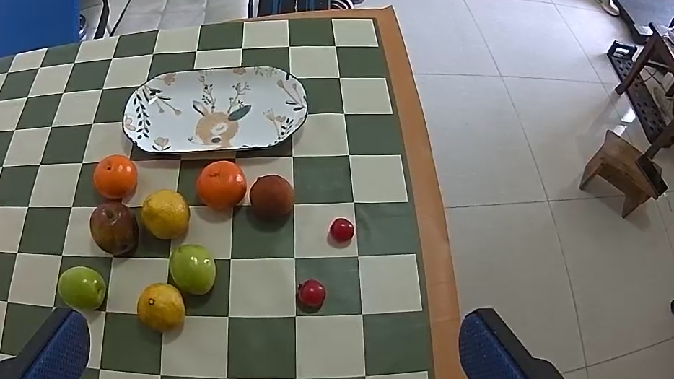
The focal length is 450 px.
Between the oval white plate @ x=211, y=108 and the green fruit @ x=190, y=265, which one is actually bigger?
The oval white plate
If the camera stays put, does the oval white plate @ x=211, y=108 need to go right or left to end up horizontally centred?
Right
To put the reddish fruit @ x=311, y=294 where the green fruit @ x=190, y=265 is, should it go right or left in the photo?
Left
With the green fruit @ x=190, y=265 as the fixed target, is the oval white plate @ x=211, y=108 moved down or up in the image?
Down
